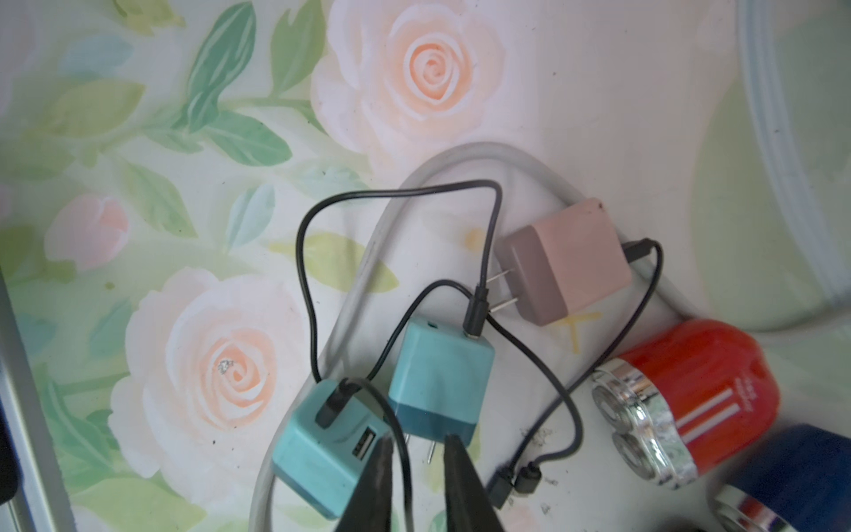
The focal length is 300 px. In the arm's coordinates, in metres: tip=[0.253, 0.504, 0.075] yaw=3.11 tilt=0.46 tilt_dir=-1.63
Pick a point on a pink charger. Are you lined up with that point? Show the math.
Pink charger: at (568, 262)
Where the gripper would land: (418, 410)
Error right in the image ≈ 0.062 m
Error up in the image ≈ 0.057 m
Image right, in the arm's axes = (cos(yaw), sin(yaw)) = (cos(3.11), sin(3.11)) = (-1.000, 0.032)
Image up, in the arm's axes = (-sin(yaw), cos(yaw)) = (-0.032, -1.000)
Move = error right × image right + error up × image up = 0.062 × (-1.000, 0.032) + 0.057 × (-0.032, -1.000) = (-0.064, -0.055) m
New position = tip + move = (0.253, 0.504) + (-0.064, -0.055) = (0.189, 0.449) m
Distance to move = √((-0.064)² + (-0.055)²) = 0.084 m
Lined up (within 0.02 m)? 0.084 ≥ 0.02, so no
